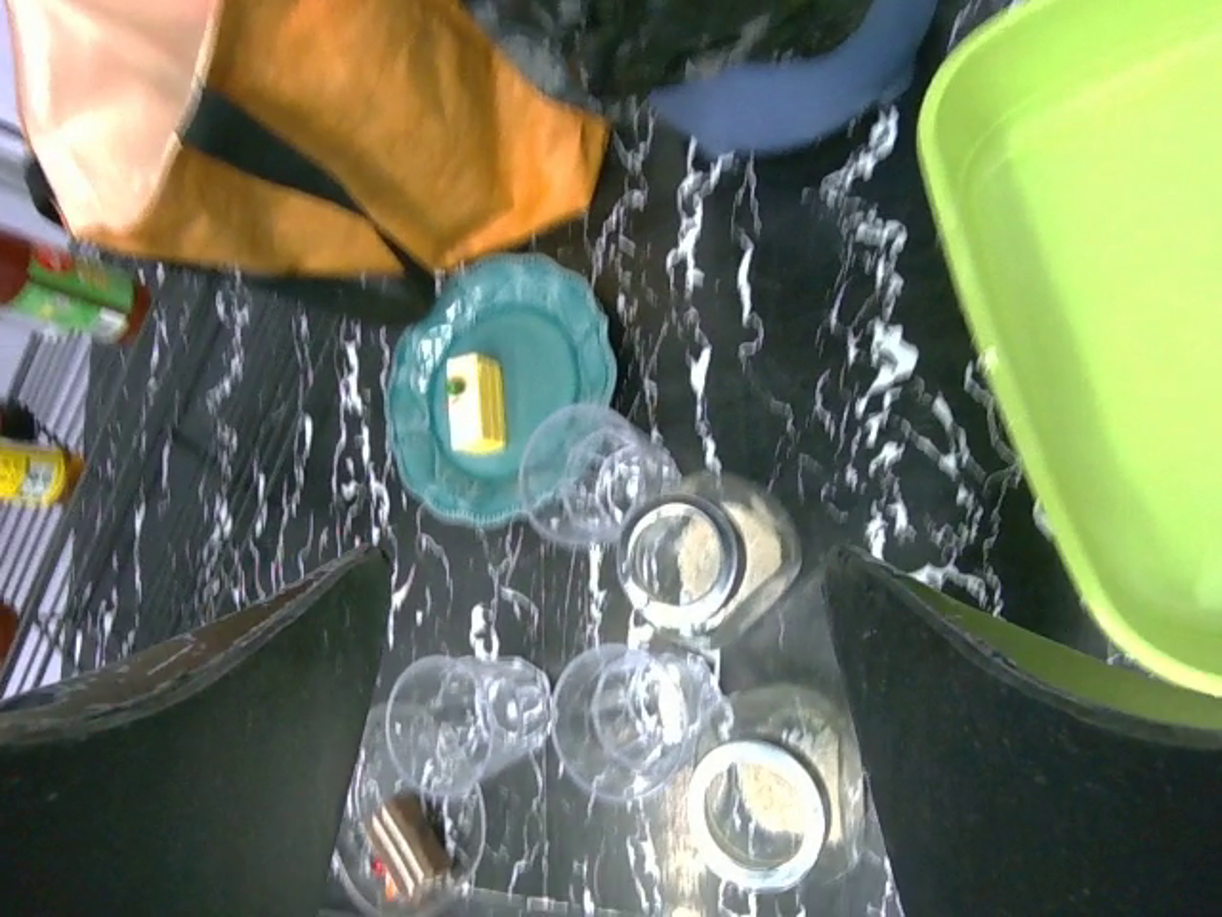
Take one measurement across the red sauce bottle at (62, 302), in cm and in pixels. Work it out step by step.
Physical size ≈ 4.8 cm
Opposite edges: (55, 325), (77, 260)
Size in the image = sqrt((77 - 55)^2 + (325 - 260)^2) = 69 px
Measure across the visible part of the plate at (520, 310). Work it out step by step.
Physical size ≈ 20.8 cm
Opposite edges: (410, 489), (579, 275)
Size in the image = sqrt((579 - 410)^2 + (489 - 275)^2) = 273 px
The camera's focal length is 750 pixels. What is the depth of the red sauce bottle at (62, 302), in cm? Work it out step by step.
Distance from the camera = focal length * physical size / size in the image = 750 * 4.8 / 69 = 52.2 cm
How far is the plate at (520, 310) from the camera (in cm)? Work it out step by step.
Distance from the camera = focal length * physical size / size in the image = 750 * 20.8 / 273 = 57.1 cm
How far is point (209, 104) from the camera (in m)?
0.375
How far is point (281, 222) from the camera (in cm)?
50.2
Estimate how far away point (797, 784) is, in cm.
35.2
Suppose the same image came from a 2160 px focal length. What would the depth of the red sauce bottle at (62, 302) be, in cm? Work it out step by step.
Distance from the camera = focal length * physical size / size in the image = 2160 * 4.8 / 69 = 150.3 cm
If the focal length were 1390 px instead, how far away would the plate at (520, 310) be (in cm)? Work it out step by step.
Distance from the camera = focal length * physical size / size in the image = 1390 * 20.8 / 273 = 105.9 cm
